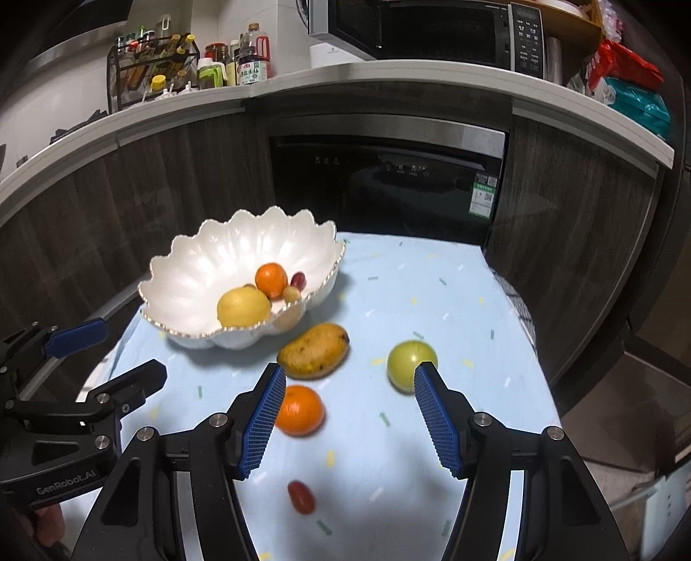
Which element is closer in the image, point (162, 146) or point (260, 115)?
point (162, 146)

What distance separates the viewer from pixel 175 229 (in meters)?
0.54

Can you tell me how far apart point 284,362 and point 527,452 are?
0.22 metres

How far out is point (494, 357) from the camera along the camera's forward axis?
0.857 feet

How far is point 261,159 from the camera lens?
66.2 centimetres

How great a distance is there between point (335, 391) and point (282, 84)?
642 mm

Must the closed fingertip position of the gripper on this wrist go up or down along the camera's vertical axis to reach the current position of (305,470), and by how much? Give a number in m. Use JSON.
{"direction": "down", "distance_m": 0.106}

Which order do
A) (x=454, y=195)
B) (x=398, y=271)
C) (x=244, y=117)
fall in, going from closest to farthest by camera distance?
(x=398, y=271), (x=454, y=195), (x=244, y=117)

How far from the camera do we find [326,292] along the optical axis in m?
0.29

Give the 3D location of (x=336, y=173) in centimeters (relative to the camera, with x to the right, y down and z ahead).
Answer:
(-2.9, -29.3, 57.8)

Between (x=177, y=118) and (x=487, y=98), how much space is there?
2.084 ft

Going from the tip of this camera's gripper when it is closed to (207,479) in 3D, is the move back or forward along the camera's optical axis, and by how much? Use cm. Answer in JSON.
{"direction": "back", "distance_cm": 8.0}

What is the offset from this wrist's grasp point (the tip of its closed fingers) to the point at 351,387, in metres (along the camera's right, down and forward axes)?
(0.002, 0.051, 0.120)

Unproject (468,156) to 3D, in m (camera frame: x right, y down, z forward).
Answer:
(0.219, -0.260, 0.400)

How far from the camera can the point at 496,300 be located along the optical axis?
0.33 m

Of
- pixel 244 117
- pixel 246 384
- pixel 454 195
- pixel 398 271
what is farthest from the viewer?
pixel 244 117

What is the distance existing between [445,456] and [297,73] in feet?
2.19

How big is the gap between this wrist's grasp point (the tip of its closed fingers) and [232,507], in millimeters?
91

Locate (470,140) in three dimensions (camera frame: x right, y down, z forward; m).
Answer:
(0.217, -0.282, 0.376)

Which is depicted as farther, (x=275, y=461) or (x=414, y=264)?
(x=414, y=264)

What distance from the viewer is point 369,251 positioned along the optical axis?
0.43m

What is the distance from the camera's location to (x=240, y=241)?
413 millimetres

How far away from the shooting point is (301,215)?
40.4cm

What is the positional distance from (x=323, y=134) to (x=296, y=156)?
10.8 cm

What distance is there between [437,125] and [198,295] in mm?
495

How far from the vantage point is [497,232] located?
45.1cm

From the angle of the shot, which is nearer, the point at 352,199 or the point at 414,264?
the point at 414,264
